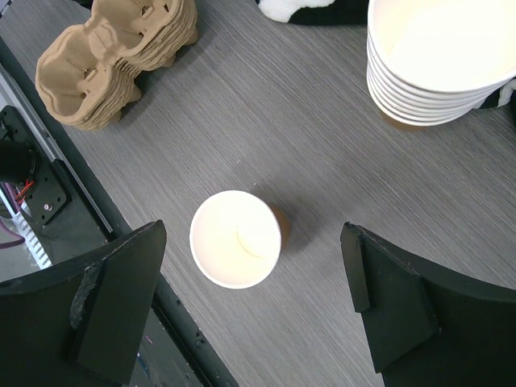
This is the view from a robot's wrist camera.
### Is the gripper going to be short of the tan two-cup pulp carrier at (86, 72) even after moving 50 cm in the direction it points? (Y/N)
N

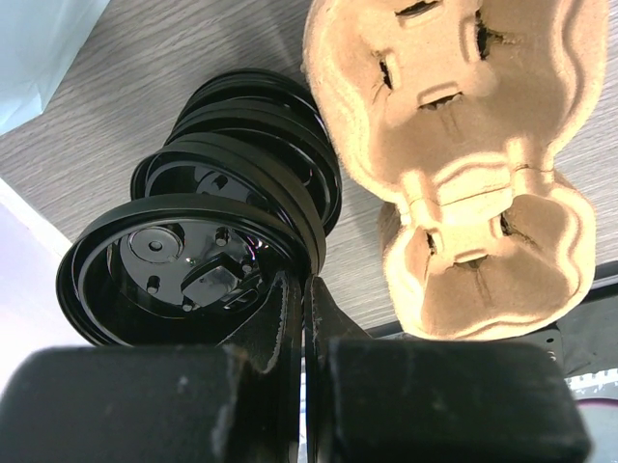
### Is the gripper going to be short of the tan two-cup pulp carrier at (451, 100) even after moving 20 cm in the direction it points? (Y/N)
N

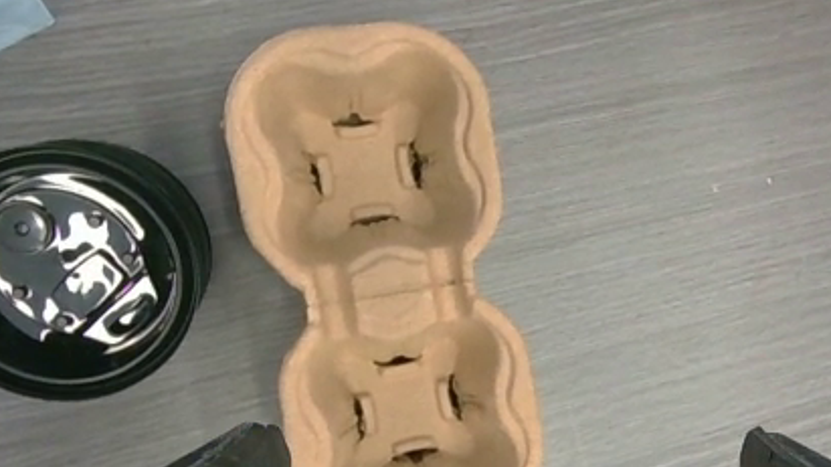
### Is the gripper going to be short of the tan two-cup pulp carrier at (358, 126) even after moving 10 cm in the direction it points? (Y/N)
Y

